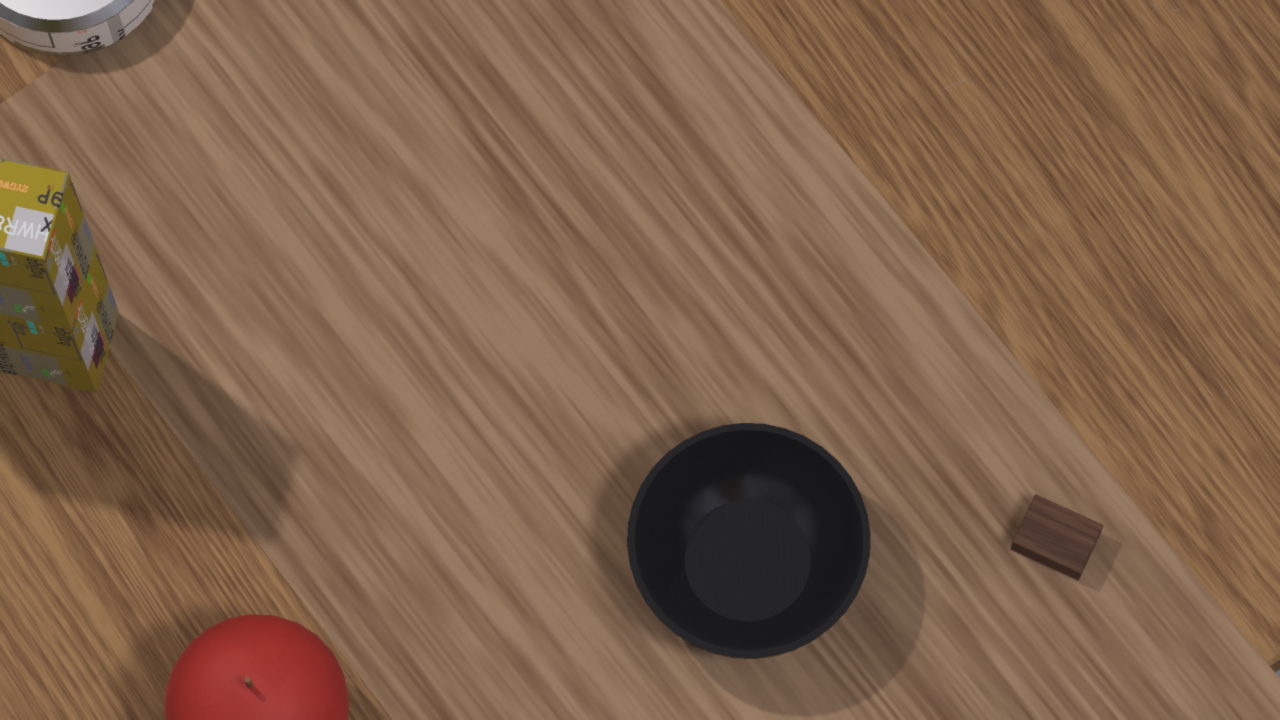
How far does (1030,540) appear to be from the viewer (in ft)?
6.145

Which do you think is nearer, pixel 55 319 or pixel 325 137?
pixel 55 319

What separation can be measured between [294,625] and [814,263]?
0.893 feet

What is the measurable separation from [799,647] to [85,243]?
0.325 meters

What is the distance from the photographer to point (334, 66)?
195.1cm

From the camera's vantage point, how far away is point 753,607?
187.4 cm

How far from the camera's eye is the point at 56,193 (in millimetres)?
1754

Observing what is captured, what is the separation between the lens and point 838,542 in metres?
1.871

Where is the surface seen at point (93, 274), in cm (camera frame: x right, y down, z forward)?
(-21.8, -3.4, 184.7)

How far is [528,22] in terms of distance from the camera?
6.420 ft

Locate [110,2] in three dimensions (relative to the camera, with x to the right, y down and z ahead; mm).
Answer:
(-220, -149, 1923)

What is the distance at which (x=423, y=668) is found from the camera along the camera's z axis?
6.138 ft

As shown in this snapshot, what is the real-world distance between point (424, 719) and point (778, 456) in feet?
0.586

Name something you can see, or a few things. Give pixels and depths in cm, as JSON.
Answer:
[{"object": "block", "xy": [1056, 537], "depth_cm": 187.3}]

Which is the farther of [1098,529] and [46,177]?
[1098,529]

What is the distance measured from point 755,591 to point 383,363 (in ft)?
0.598

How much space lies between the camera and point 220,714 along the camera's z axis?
1.800 metres
